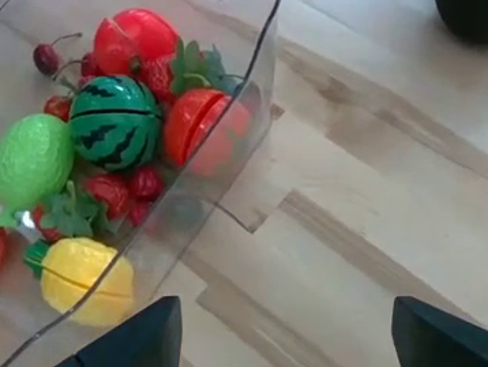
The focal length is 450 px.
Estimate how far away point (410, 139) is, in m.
0.31
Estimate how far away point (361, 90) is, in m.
0.32
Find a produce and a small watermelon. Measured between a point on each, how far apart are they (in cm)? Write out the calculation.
Produce: at (70, 262), depth ≈ 25.2 cm
Small watermelon: at (115, 120), depth ≈ 27.2 cm
Gap in the image plane ≈ 8.8 cm
Depth gap = 27.2 - 25.2 = 2.0 cm
Straight-line distance = √(gap in the image plane² + depth gap²) = √(8.8² + 2.0²) = 9.0 cm
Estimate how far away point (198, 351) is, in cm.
27.5
